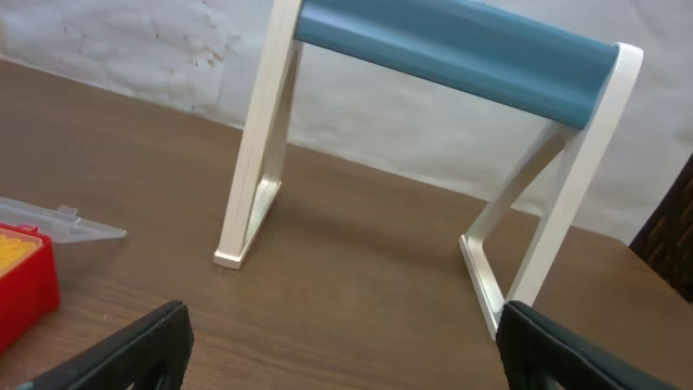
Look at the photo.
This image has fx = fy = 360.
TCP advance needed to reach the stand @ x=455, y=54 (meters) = 0.24
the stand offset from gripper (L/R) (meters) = 0.09 right
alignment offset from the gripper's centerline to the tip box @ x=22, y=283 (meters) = 0.20 left and 0.08 down
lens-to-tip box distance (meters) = 0.22
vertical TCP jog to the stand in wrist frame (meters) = 0.04 up
